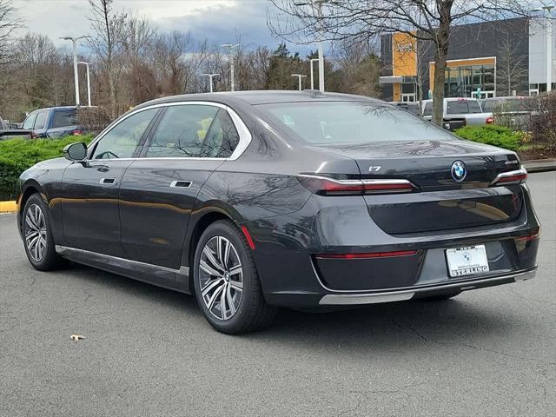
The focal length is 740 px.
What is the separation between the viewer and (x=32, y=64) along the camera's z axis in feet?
214

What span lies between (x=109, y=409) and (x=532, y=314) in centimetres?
311

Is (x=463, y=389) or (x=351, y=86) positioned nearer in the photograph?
(x=463, y=389)

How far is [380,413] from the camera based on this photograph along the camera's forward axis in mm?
3547

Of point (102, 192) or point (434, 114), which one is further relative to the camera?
point (434, 114)

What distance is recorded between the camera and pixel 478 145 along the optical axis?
493 centimetres

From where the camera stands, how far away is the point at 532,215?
4.83 metres

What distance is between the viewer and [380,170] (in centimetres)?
421

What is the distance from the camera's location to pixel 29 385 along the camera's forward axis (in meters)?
4.02

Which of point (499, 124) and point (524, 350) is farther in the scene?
point (499, 124)

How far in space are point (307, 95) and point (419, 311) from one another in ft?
5.93

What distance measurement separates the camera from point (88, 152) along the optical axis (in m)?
6.51

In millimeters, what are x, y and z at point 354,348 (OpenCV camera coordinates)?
(466, 860, 4559)

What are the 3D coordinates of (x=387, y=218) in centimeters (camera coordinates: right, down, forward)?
(62, 6, 420)

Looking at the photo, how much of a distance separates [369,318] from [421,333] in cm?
48

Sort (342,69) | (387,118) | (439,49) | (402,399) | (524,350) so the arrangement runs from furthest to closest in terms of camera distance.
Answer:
1. (342,69)
2. (439,49)
3. (387,118)
4. (524,350)
5. (402,399)

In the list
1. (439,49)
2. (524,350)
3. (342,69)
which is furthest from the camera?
(342,69)

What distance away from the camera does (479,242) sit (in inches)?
176

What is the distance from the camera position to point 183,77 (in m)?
46.9

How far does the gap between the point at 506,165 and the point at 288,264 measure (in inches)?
60.7

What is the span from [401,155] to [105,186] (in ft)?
8.68

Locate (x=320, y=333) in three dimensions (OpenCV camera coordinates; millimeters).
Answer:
(278, 823, 4910)

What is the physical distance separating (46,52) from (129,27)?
113ft
